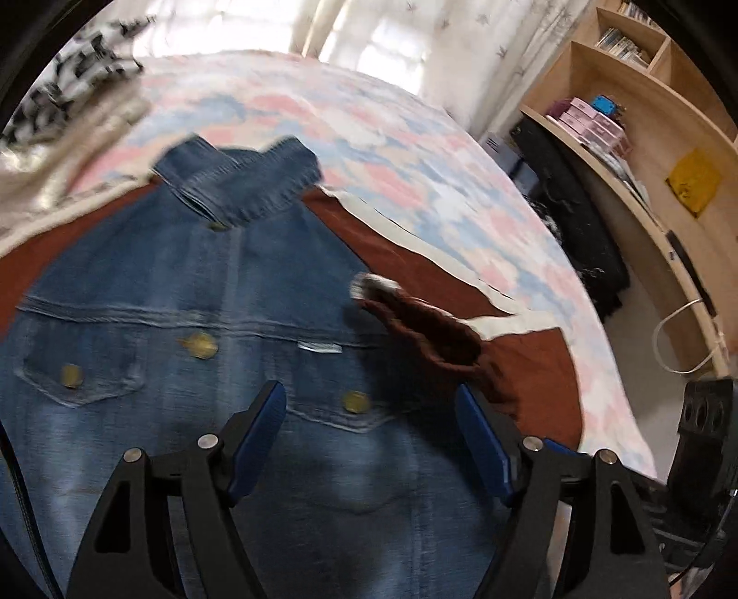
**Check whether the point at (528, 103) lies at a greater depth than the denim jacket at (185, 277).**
Yes.

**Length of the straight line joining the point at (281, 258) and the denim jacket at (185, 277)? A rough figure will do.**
0.08 m.

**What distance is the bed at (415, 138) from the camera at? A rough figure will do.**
0.52 m.

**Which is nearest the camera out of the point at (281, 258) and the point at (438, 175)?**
The point at (281, 258).

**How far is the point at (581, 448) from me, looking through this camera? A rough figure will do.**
0.24 m.

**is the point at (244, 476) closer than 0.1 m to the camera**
Yes.

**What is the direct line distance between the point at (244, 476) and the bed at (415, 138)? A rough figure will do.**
0.64 m.

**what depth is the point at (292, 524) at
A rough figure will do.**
0.13 m.

